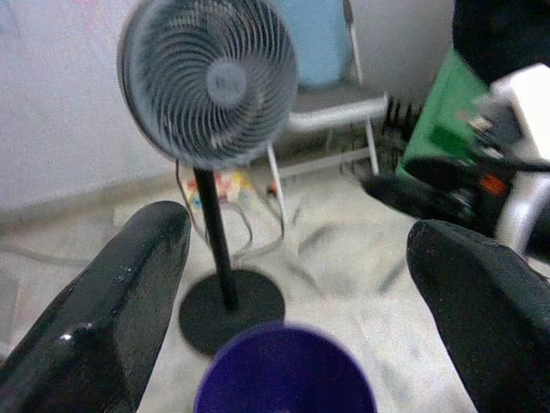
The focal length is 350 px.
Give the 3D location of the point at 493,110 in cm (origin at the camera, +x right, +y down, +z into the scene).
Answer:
(11.2, -4.9, 18.1)

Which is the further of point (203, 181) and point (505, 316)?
point (203, 181)

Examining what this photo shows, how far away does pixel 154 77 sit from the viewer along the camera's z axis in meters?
0.443

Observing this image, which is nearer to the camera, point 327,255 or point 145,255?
point 145,255

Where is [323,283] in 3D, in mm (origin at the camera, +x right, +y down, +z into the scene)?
(135, 229, 1020)

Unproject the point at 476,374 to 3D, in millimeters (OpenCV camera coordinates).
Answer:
(42, 35, 73)

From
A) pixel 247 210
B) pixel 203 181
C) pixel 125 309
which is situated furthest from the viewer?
pixel 247 210

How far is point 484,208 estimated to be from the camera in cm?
21.2

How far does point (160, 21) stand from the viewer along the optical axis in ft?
1.387

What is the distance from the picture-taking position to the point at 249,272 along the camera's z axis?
1030 mm

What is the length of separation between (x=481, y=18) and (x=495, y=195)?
834mm

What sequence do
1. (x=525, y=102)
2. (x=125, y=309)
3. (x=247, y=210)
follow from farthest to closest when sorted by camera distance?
(x=247, y=210) → (x=525, y=102) → (x=125, y=309)

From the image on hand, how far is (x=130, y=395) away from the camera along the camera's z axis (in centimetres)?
6.7

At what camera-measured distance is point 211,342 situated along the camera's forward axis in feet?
2.841

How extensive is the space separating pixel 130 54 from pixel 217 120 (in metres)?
0.142

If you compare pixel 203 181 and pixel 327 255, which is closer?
pixel 203 181

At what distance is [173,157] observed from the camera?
50.2 centimetres

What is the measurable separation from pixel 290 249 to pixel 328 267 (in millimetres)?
133

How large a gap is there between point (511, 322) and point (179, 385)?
2.900 ft

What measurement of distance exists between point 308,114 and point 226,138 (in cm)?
53.4

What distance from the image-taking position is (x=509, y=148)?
0.180 m

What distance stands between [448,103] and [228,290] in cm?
81.2

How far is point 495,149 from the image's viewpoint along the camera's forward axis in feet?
0.602
